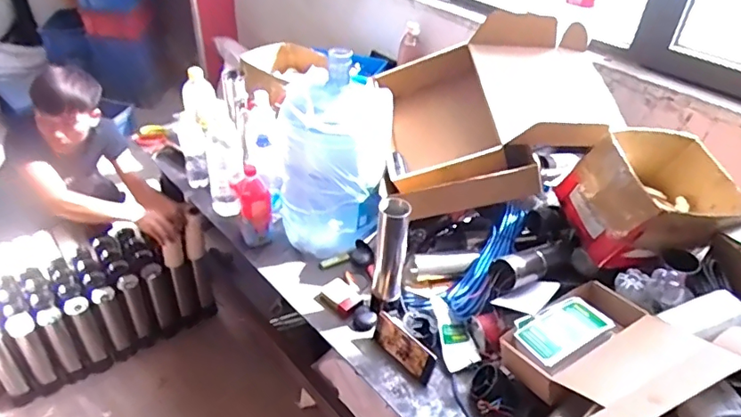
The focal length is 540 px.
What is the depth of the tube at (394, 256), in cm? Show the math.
Endpoints: (396, 196), (385, 302)
Physical span ≈ 22.7 cm
Apparent span = √((396 − 385)² + (302 − 196)²) = 107 px
Distance = focal length × physical span ÷ apparent span = 540 × 22.7 ÷ 107 = 114.6 cm
